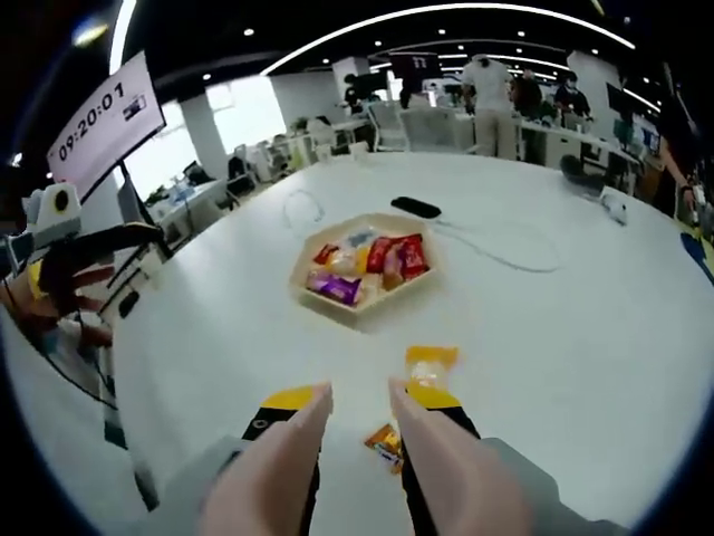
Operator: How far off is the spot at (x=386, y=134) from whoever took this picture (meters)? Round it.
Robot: 2.0 meters
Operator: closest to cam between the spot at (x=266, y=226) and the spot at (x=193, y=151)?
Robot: The spot at (x=266, y=226)
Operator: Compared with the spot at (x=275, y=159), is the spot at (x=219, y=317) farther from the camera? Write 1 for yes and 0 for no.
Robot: 0
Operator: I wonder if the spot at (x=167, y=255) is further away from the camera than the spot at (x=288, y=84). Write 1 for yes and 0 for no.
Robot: 0
